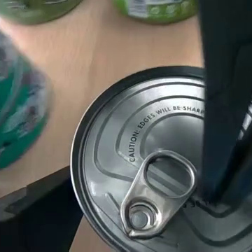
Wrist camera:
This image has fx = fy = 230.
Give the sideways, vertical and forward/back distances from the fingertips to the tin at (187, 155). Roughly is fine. To get to the tin at (187, 155): 0 centimeters right, 2 centimeters up and 2 centimeters back.
